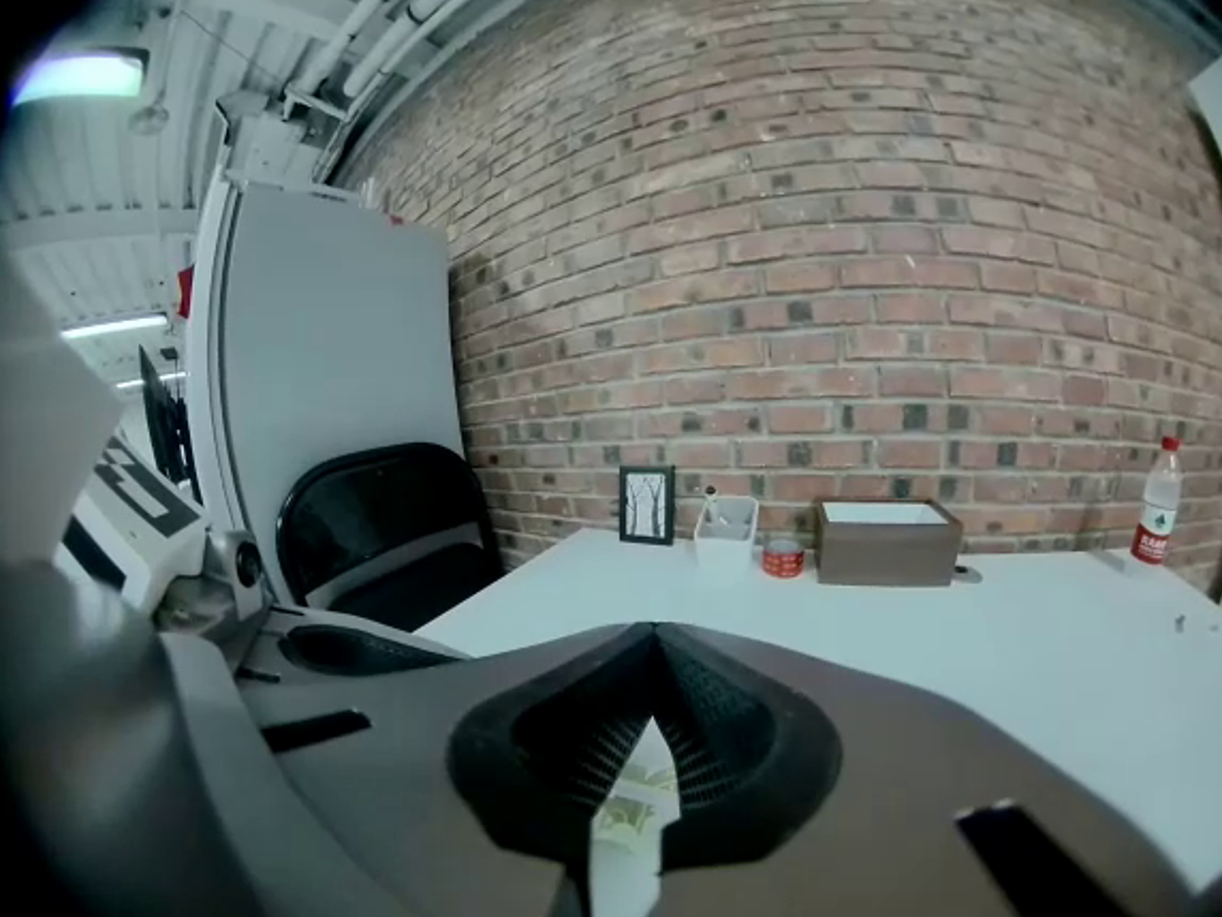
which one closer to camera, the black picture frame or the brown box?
The brown box
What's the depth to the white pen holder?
0.526 m
